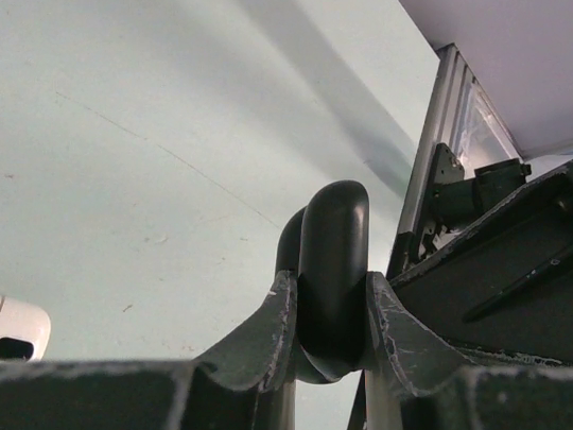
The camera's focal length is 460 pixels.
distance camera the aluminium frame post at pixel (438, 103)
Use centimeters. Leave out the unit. 67.5
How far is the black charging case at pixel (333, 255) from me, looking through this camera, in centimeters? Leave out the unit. 13.9
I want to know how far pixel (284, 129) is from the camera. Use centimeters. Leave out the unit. 45.4
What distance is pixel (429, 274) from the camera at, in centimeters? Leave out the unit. 14.6
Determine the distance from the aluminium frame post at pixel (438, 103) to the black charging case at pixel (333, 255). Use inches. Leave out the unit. 23.9
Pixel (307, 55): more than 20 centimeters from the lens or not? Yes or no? Yes.
